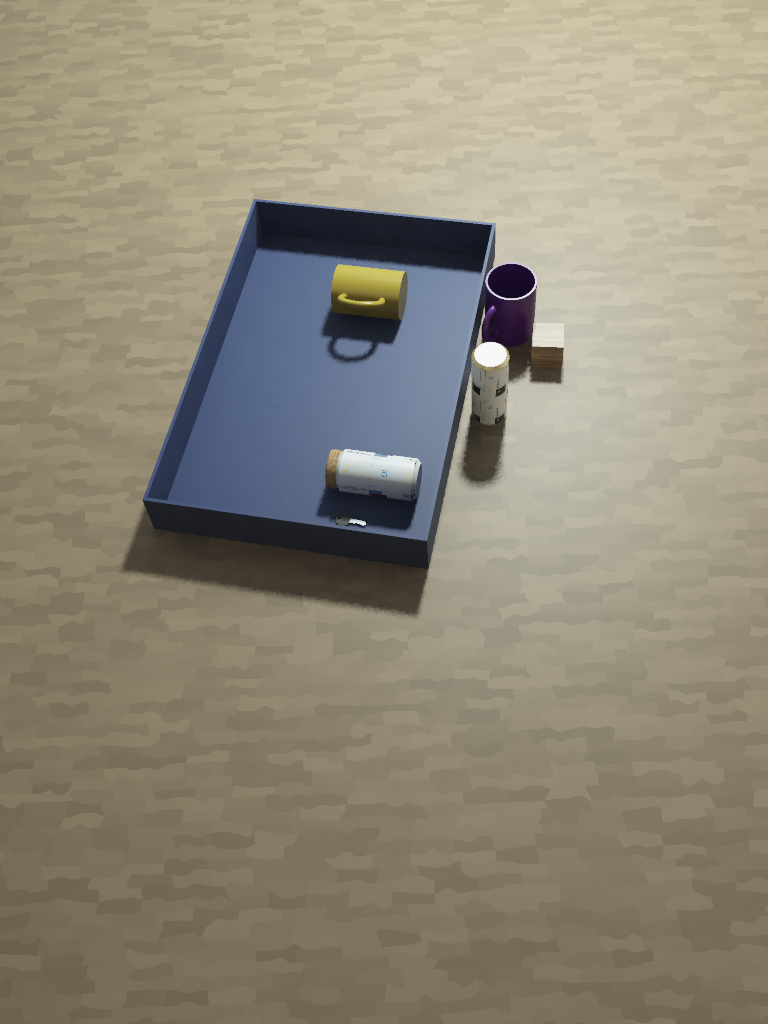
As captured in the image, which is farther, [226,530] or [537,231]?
[537,231]

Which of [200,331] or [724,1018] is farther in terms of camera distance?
[200,331]

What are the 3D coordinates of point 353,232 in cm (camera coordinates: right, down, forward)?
(-5.0, -46.2, 198.5)

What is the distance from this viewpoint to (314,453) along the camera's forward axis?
1.776 m

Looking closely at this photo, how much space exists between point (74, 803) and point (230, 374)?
69.8cm

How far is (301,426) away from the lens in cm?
180.5

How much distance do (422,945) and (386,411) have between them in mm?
777

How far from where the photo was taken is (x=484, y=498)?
171.9cm

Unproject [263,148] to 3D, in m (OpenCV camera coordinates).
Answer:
(-0.216, -0.651, 2.152)

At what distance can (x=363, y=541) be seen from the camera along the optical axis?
163.4 cm

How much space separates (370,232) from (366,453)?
0.467 m

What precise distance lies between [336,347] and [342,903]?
0.857 metres

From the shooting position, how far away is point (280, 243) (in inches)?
79.38

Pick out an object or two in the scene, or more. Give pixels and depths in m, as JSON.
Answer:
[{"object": "mug", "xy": [507, 313], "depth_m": 1.806}, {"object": "jar", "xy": [374, 474], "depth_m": 1.682}]

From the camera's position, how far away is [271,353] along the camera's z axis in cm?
188.6

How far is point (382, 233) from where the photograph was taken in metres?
1.974

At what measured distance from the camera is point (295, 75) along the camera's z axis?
225.8 centimetres
